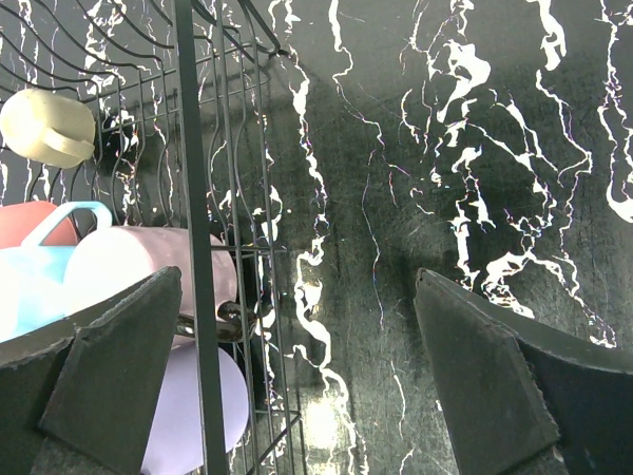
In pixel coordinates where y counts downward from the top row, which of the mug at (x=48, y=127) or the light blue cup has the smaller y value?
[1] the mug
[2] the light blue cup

[1]

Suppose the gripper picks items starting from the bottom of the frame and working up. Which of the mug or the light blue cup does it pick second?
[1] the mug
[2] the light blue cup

[1]

